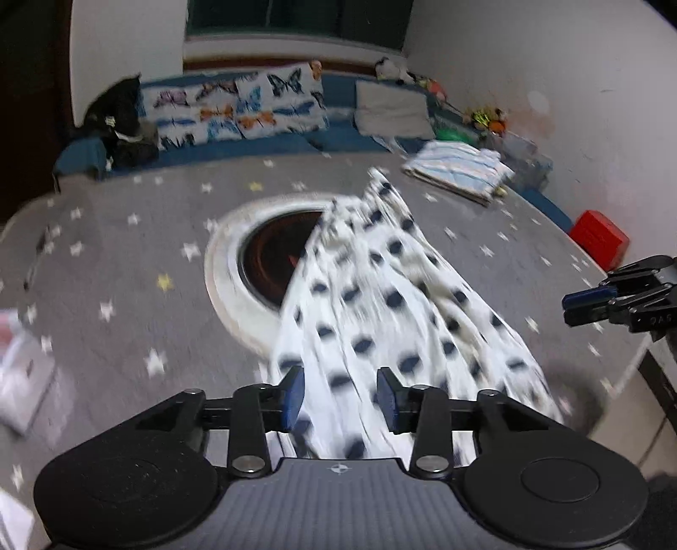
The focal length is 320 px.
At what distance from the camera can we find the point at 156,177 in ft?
1.71

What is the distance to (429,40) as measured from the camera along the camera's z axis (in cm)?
226.8

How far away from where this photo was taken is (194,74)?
4.885ft

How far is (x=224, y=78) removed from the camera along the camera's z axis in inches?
59.73

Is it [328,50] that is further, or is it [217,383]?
[328,50]

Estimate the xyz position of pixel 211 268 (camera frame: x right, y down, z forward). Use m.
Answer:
(-0.164, -0.036, 0.371)

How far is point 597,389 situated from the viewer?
325 mm

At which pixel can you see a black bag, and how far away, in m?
[118, 122], 1.152 m

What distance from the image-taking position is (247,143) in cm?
156.2

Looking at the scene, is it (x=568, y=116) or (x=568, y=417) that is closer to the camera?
(x=568, y=417)

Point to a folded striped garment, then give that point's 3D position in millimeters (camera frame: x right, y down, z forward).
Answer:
[457,169], at (258, -286, 635)

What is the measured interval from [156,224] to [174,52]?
1.96 m

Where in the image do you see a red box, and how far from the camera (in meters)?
(598, 239), 1.243 meters

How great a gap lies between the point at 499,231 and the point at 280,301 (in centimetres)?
47.5

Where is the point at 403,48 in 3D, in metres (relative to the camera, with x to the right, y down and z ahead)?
(0.670, -2.693, 2.594)

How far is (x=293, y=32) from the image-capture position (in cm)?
208.6

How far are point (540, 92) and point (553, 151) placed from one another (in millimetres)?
454

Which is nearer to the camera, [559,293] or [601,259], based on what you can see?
[559,293]

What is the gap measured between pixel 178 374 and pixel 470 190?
0.62m

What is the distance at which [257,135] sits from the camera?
1.65 metres
